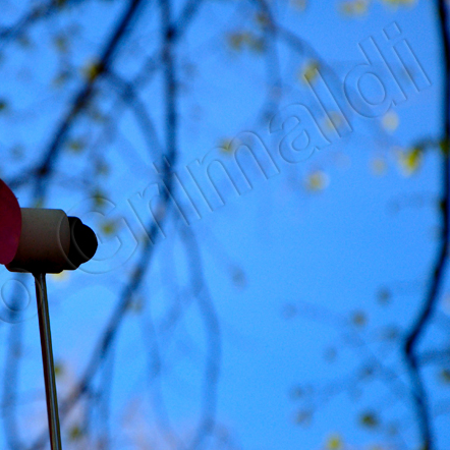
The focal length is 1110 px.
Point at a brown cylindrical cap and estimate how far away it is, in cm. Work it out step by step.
Pixel: (52, 242)
Edges: (17, 245), (96, 238)
Size in the image = √((96 - 17)² + (245 - 238)²) = 79 px
Real size ≈ 4.0 cm
Depth = focal length × real size / size in the image = 1110 × 4.0 / 79 = 56.2 cm
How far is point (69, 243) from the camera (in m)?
0.562
